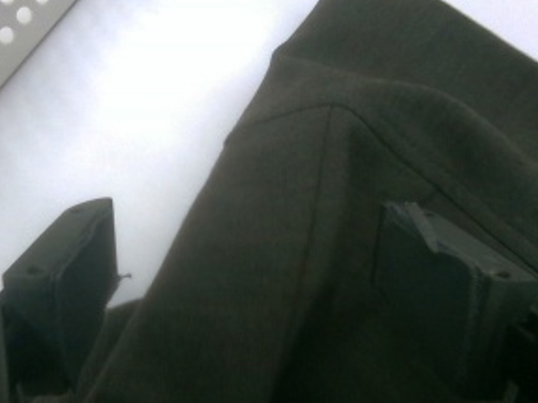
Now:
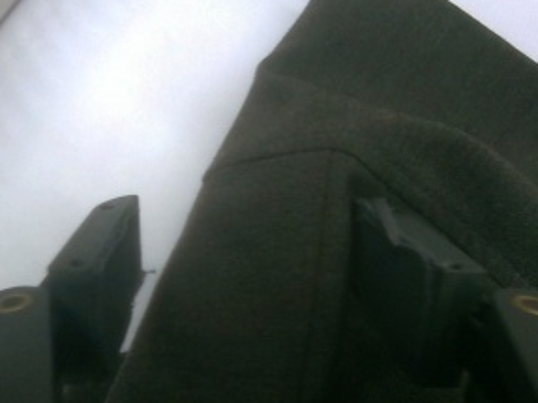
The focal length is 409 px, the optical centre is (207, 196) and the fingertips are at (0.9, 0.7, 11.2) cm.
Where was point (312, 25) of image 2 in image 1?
[320, 18]
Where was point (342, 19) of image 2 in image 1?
[346, 14]
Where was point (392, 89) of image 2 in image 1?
[392, 73]
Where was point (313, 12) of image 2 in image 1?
[321, 8]
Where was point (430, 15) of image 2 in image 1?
[424, 12]
